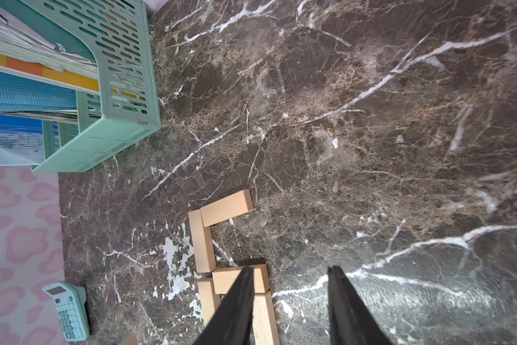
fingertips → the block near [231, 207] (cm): 21.9
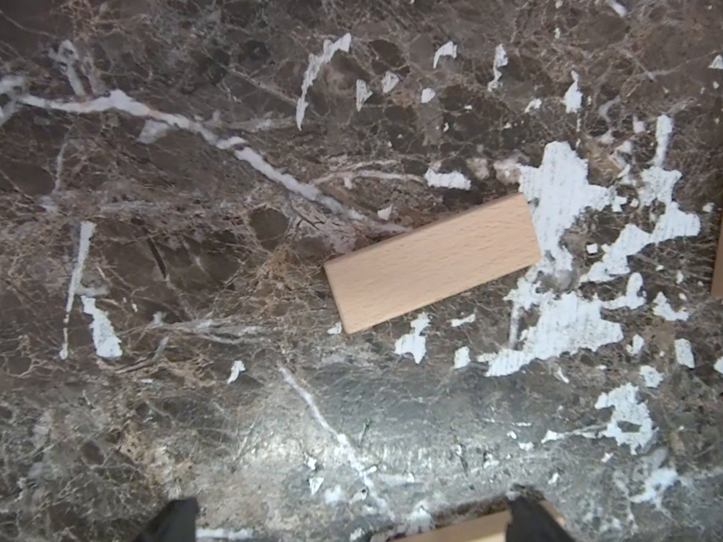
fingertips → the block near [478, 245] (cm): 12.5
